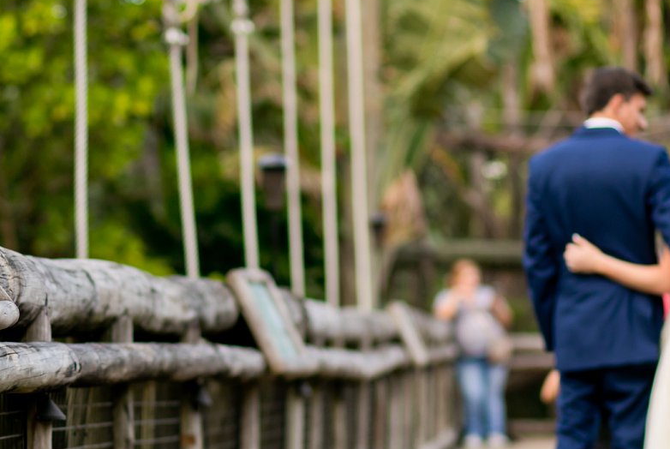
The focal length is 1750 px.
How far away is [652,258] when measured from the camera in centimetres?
460

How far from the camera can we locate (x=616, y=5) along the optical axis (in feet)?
73.5

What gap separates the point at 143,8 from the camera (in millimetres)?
16337

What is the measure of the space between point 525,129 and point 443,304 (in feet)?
26.5

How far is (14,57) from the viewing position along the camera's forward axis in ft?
50.0

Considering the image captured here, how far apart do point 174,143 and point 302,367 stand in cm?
1102

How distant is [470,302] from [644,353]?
785 centimetres

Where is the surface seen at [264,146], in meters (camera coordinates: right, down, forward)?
(-0.64, -0.70, 15.84)

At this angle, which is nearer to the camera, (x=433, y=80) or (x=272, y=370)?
(x=272, y=370)

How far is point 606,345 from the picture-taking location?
178 inches

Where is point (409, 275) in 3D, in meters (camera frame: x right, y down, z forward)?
(0.69, 0.48, 16.57)

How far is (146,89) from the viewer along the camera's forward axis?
629 inches

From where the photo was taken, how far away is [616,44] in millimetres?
22251

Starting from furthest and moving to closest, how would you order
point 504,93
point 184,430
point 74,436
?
point 504,93, point 184,430, point 74,436

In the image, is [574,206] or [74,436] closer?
[74,436]

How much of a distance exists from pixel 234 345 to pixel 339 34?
832 cm

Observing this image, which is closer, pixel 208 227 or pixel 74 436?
pixel 74 436

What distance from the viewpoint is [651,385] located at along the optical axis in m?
4.60

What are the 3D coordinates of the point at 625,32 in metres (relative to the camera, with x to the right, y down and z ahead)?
(3.60, -2.38, 22.22)

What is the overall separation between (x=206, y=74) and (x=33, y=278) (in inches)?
497

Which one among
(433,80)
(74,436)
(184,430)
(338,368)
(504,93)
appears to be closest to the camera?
(74,436)

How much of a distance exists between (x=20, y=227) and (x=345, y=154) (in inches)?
177

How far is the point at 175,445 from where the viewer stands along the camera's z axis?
4285 mm
